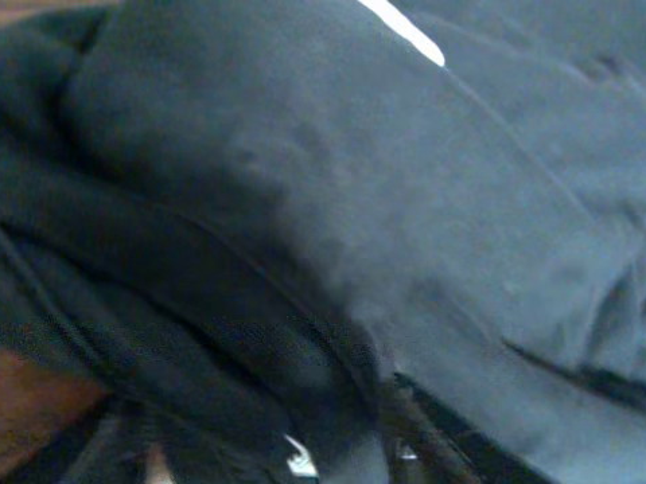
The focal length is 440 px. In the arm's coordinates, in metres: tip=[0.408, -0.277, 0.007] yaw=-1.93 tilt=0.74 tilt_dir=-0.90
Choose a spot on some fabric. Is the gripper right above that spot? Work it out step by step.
Fabric: pixel (257, 215)
Where the gripper would land: (245, 389)
Error right in the image ≈ 0.004 m
Error up in the image ≈ 0.044 m
Image right, in the arm's axes = (cos(yaw), sin(yaw)) = (cos(-1.93), sin(-1.93)) = (-0.352, -0.936)
Image up, in the arm's axes = (-sin(yaw), cos(yaw)) = (0.936, -0.352)
Move = error right · image right + error up · image up = 0.004 · (-0.352, -0.936) + 0.044 · (0.936, -0.352) = (0.040, -0.019) m
Goal = tip + move = (0.408, -0.277) + (0.040, -0.019) = (0.448, -0.296) m
Distance to move = √(0.040² + (-0.019)²) = 0.044 m
Lined up (within 0.02 m)? 0.044 ≥ 0.02, so no
